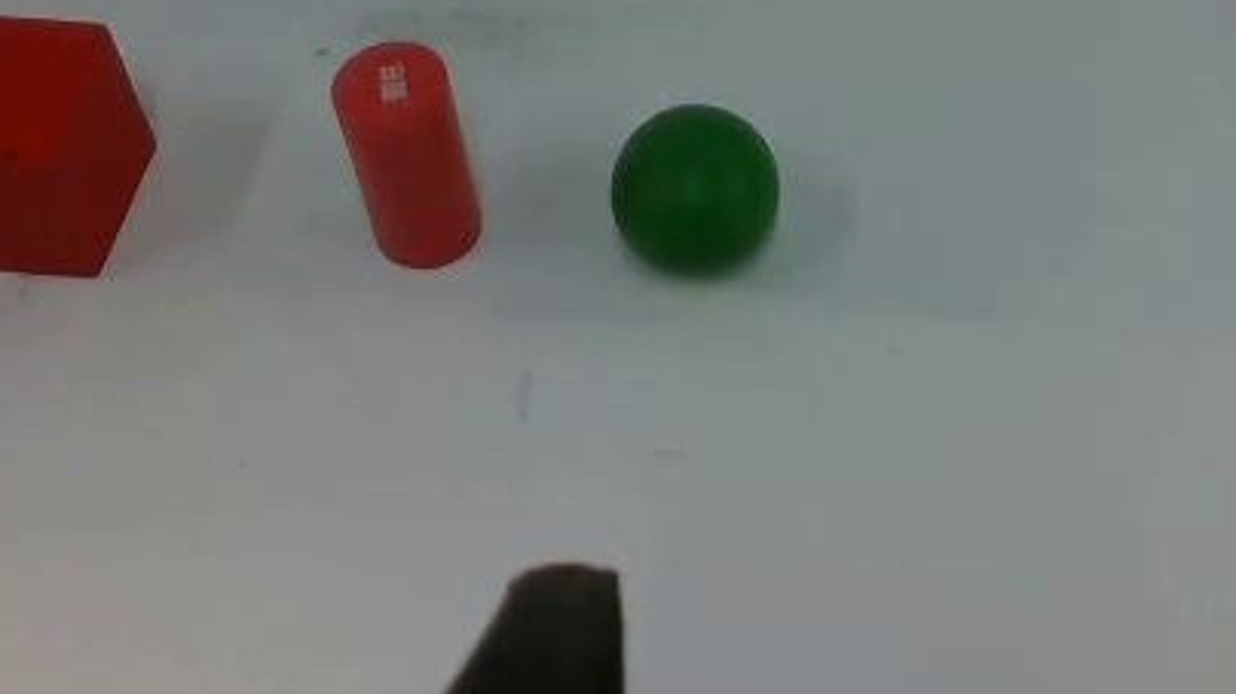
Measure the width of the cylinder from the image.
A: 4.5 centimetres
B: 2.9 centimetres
B
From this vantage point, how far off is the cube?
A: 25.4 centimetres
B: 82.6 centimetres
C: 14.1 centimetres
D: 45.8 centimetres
D
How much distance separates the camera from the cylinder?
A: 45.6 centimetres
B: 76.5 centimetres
A
